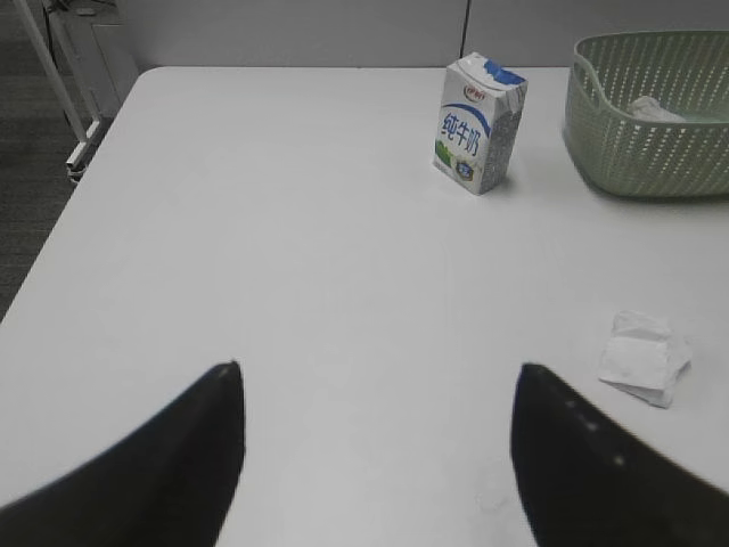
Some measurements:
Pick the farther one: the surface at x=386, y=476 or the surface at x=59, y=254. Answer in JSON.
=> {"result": "surface at x=59, y=254"}
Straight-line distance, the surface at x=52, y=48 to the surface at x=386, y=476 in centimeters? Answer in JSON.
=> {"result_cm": 160.0}
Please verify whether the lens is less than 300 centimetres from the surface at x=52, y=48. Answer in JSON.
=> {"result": true}
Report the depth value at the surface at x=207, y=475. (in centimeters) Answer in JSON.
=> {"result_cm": 9.7}
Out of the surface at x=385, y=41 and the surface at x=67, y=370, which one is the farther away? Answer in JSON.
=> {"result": "surface at x=385, y=41"}
